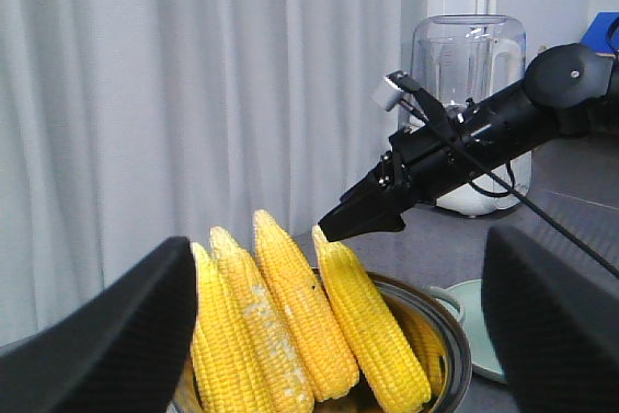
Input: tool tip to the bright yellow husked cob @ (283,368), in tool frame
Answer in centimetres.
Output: 4.0 left, 27.5 down and 24.5 forward
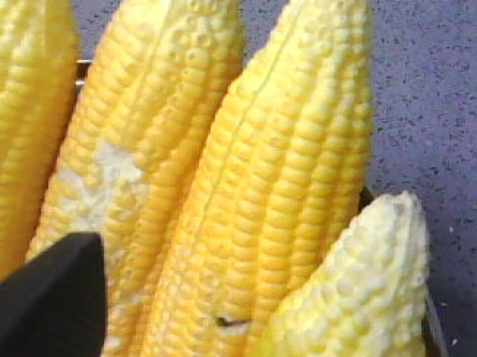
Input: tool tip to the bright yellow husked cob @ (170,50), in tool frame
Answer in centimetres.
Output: 4.1 left, 1.6 up and 8.3 forward
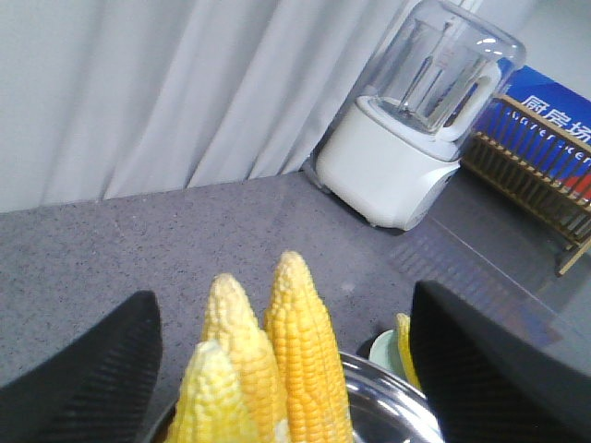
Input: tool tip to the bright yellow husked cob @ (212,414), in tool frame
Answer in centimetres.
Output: 2.5 left, 6.0 down and 2.5 forward
